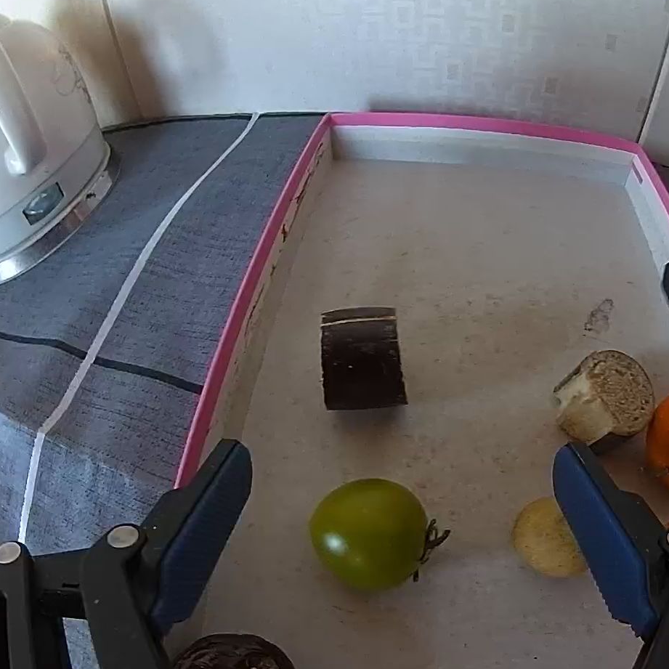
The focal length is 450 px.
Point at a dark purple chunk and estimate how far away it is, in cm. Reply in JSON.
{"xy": [363, 361], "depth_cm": 13.5}
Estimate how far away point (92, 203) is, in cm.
24.3
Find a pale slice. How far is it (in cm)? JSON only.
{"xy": [543, 539], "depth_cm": 11.3}
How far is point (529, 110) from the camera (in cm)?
26.0
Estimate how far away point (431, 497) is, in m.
0.14
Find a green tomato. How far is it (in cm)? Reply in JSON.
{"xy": [369, 532], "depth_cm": 10.7}
